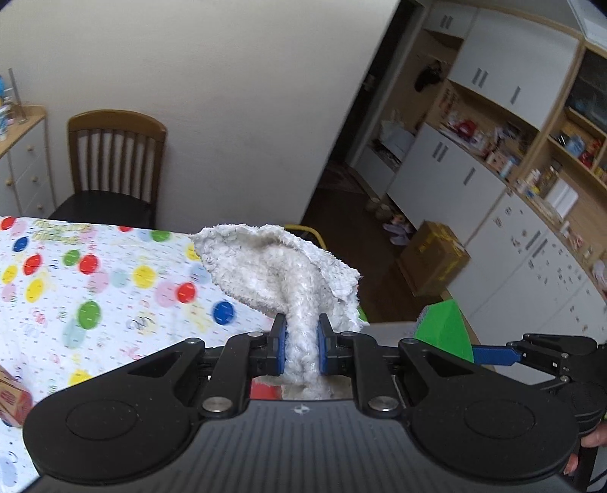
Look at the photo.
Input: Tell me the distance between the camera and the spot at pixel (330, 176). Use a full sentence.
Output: The spot at pixel (330, 176) has a depth from the camera of 108.8in.
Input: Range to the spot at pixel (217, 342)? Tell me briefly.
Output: The depth of the spot at pixel (217, 342) is 15.4in.
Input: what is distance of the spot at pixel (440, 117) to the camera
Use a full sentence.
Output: The image puts the spot at pixel (440, 117) at a depth of 80.2in.
